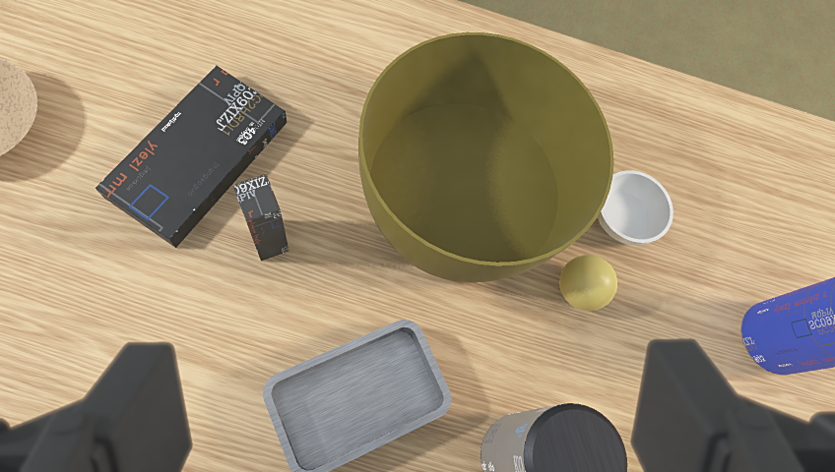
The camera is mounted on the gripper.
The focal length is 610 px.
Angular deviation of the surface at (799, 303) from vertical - 0 degrees
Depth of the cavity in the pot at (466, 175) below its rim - 8.8 centimeters
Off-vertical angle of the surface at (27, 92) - 38 degrees
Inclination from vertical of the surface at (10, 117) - 90 degrees
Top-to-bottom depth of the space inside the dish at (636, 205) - 2.2 centimeters
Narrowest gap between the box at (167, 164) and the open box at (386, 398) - 13.7 centimeters
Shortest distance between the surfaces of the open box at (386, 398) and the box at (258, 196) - 9.4 centimeters
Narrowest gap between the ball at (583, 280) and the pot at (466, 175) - 1.7 centimeters
